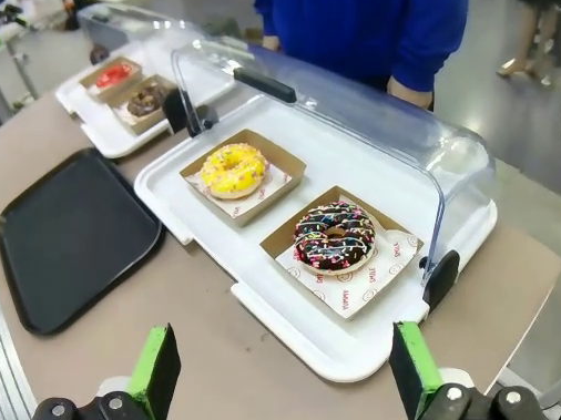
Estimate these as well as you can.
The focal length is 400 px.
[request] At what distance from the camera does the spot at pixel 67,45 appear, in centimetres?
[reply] roughly 323.3cm
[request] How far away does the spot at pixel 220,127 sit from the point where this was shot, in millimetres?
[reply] roughly 661mm
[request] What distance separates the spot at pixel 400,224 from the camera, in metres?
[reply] roughly 0.490m
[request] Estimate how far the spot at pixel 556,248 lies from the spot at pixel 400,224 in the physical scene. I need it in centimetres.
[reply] roughly 124.8cm
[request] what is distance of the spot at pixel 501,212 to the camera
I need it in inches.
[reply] roughly 58.4in
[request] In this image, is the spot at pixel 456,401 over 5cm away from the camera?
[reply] yes
